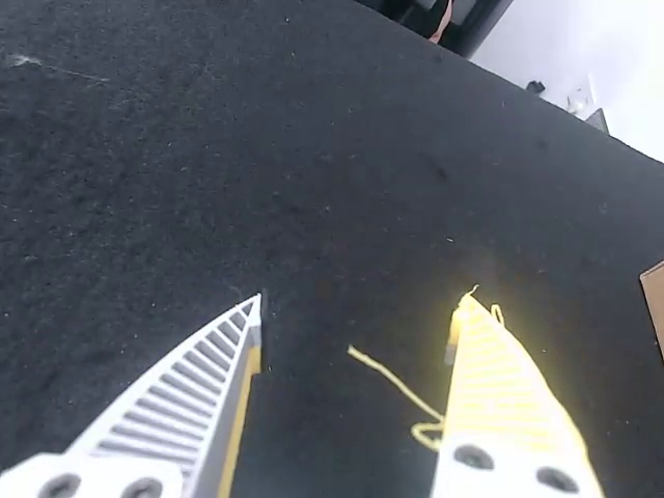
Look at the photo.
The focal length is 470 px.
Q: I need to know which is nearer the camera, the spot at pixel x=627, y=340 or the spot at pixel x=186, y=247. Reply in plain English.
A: That's the spot at pixel x=186, y=247.
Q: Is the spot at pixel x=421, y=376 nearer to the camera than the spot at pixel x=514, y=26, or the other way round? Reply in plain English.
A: The spot at pixel x=421, y=376.
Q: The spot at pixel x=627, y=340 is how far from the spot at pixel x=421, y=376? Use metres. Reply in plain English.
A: I'd say 0.15 m.
